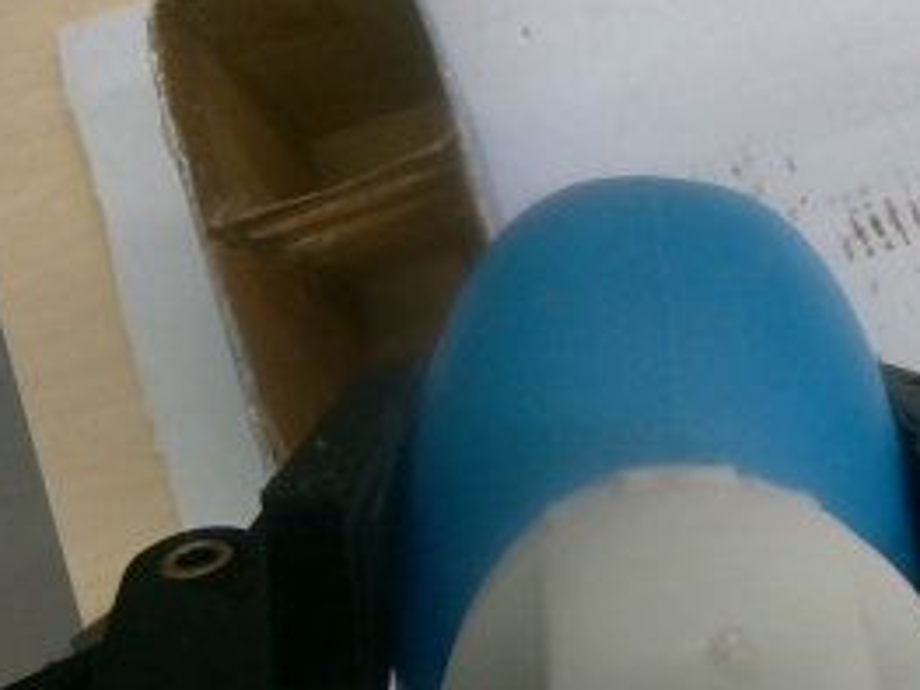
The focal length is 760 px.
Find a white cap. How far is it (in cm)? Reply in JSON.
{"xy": [701, 639], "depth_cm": 5.4}
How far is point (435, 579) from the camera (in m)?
0.078
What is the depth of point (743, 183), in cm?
44.3
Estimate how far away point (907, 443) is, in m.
0.089
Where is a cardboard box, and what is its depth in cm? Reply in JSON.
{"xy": [316, 141], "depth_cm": 44.5}
